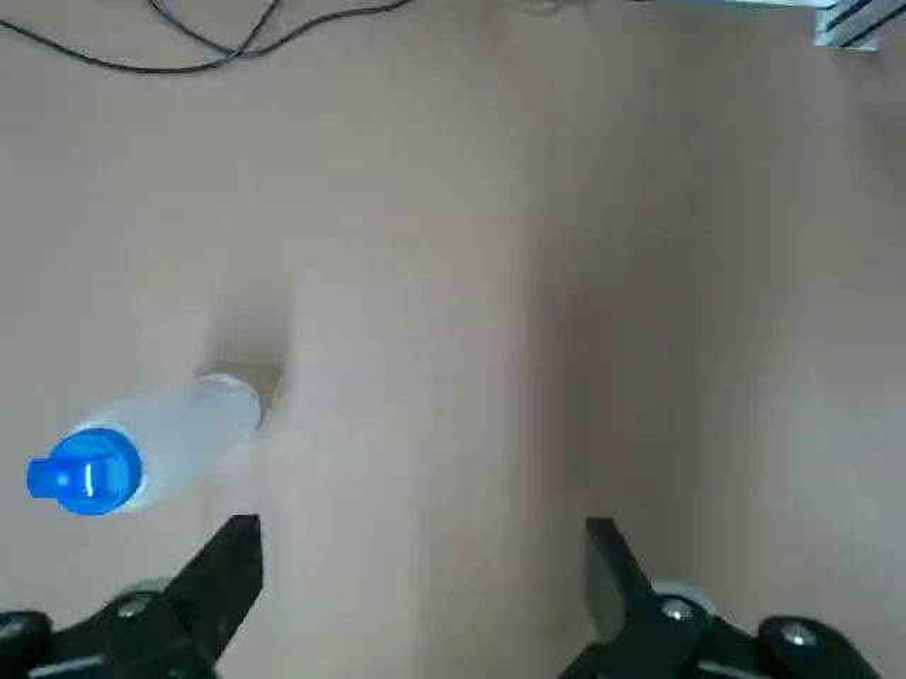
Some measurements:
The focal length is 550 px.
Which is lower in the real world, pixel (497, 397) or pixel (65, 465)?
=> pixel (497, 397)
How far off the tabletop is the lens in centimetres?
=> about 63.1 centimeters
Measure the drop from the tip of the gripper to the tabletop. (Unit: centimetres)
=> about 47.8 centimeters
